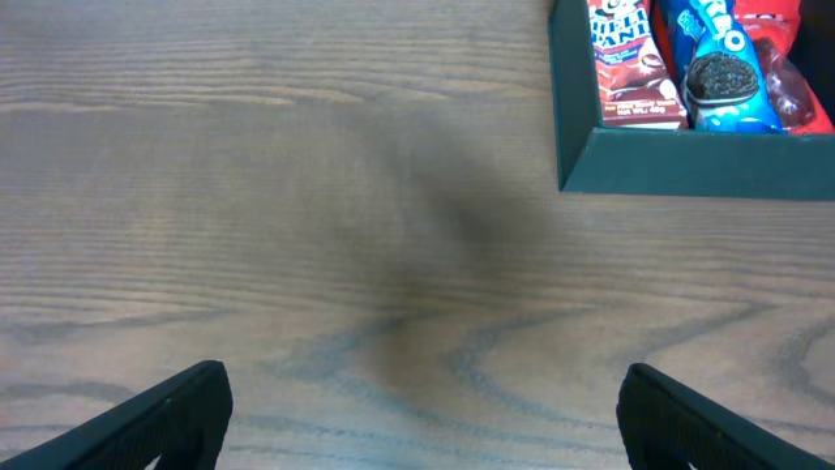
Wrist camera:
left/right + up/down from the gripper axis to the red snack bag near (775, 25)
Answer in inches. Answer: right: 10.5 in, up: 3.0 in
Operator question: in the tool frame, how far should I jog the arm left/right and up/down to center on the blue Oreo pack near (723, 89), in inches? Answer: right: 7.5 in, up: 1.5 in
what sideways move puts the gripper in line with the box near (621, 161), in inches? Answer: right: 5.3 in
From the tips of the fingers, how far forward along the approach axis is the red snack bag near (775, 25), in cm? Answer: 28.2 cm
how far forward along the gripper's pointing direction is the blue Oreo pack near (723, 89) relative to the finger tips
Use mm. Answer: 206 mm
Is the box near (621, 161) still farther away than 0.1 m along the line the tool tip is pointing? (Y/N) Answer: Y
